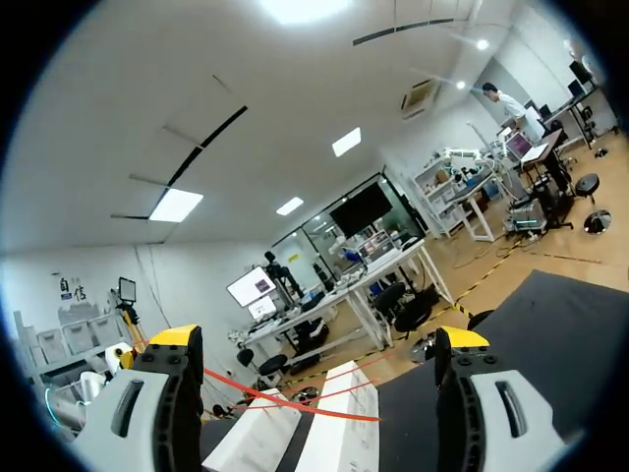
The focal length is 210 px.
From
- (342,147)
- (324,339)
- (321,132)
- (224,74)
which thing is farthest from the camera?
(342,147)

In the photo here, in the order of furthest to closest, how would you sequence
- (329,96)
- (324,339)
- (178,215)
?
(324,339), (178,215), (329,96)

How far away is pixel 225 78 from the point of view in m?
1.129

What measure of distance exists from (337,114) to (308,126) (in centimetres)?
48.0

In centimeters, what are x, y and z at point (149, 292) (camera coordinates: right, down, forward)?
(-220.8, 67.9, 195.9)

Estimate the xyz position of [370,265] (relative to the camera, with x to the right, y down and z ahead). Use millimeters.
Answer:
(503, 258, 2032)

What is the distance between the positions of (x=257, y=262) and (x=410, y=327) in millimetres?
4522

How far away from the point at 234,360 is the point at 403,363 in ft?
7.995

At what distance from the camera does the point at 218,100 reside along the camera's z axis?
1.308 metres

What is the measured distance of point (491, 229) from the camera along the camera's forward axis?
7.783ft

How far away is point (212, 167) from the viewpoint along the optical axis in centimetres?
208.9

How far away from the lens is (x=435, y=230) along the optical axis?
431.1cm

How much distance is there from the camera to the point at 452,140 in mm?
3812

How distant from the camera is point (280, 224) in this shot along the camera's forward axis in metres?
5.617

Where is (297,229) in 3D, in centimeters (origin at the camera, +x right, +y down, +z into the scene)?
(-60.7, -28.5, 555.8)

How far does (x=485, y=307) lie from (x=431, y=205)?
3.091m

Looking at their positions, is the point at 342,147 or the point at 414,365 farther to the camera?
the point at 342,147

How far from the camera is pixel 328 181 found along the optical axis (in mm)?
4760

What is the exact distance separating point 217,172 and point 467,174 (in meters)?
4.730

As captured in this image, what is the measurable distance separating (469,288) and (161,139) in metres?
3.222

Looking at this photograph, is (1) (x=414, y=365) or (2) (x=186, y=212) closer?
(1) (x=414, y=365)

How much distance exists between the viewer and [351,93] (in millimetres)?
2178

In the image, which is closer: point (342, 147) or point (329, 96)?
point (329, 96)
